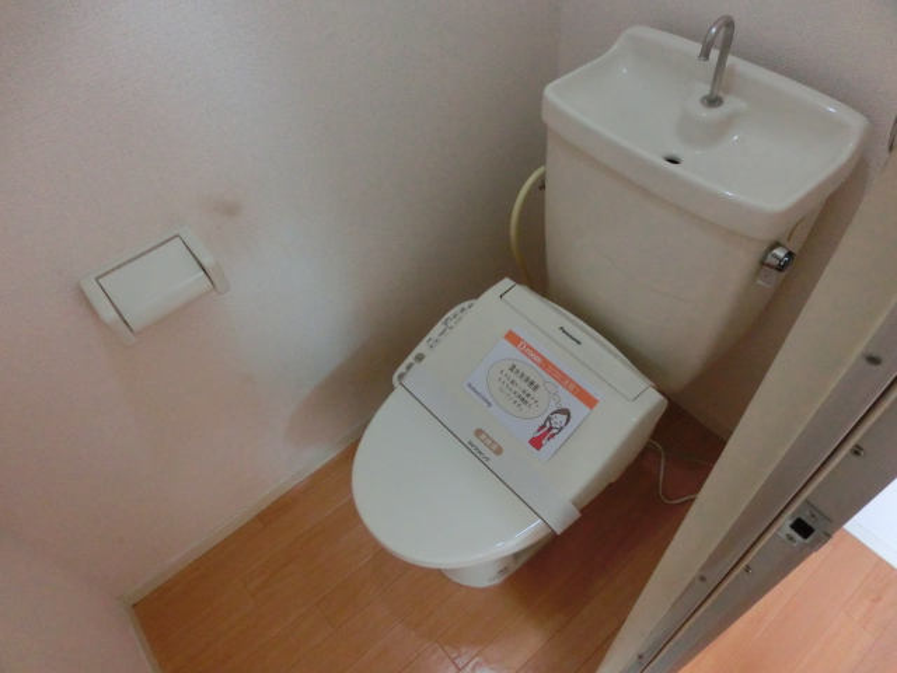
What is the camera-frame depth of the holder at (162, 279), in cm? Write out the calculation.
Edge pixels: (99, 317), (212, 255)
Physical size parallel to the image plane ≈ 18.2 cm
Size in the image = √((212 - 99)² + (317 - 255)²) = 129 px
Focal length ≈ 620 px
Depth = focal length × physical size / size in the image = 620 × 18.2 / 129 = 87.5 cm
